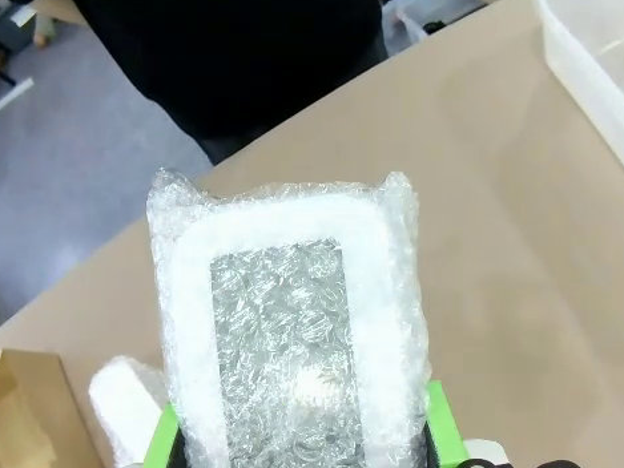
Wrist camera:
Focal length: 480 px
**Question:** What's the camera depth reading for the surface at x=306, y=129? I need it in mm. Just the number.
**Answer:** 503

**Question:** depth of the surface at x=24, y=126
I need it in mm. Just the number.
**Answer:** 2046

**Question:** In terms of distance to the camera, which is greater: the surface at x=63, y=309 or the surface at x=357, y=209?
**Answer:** surface at x=63, y=309

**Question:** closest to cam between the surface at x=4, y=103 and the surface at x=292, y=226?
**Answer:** surface at x=292, y=226

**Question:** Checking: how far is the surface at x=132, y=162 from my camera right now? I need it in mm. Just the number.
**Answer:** 1752

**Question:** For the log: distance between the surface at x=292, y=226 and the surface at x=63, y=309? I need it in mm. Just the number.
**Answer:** 512

